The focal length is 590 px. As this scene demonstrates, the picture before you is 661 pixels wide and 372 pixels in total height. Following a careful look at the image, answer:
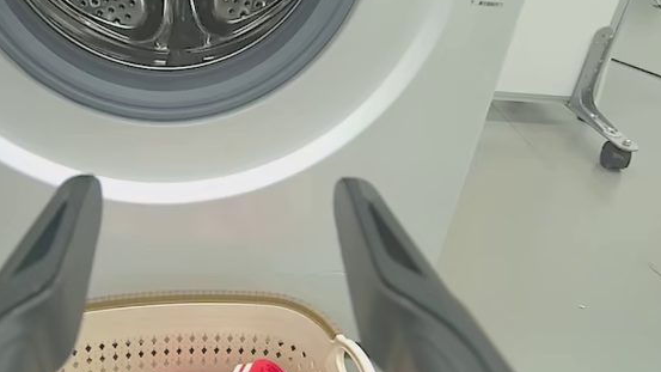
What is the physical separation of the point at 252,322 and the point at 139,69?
0.260 metres

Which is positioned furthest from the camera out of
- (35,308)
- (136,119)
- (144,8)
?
(144,8)

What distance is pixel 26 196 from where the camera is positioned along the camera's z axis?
0.477 metres

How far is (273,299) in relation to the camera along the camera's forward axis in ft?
1.811

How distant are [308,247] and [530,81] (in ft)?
2.872

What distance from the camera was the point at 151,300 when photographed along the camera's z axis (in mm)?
521

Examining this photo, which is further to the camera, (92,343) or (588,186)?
(588,186)

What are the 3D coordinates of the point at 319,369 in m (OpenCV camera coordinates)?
(-0.012, 0.170, 0.553)

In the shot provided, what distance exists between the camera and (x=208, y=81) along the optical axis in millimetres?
484

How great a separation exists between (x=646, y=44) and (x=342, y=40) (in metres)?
1.865

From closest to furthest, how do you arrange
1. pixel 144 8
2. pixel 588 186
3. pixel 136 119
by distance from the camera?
pixel 136 119
pixel 144 8
pixel 588 186

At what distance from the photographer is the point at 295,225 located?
563 mm

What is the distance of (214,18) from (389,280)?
0.780 metres

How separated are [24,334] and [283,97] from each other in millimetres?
447

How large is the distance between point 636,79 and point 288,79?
1.519 m

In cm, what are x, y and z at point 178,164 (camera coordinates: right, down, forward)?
(-13.9, -1.7, 51.6)

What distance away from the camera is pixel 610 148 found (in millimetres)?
1240

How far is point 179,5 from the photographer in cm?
78.0

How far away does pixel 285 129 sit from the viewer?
522mm

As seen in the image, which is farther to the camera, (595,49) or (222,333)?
(595,49)

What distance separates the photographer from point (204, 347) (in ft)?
1.841

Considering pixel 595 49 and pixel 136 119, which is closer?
pixel 136 119

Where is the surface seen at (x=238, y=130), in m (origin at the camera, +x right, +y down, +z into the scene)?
(-0.083, -0.047, 0.514)
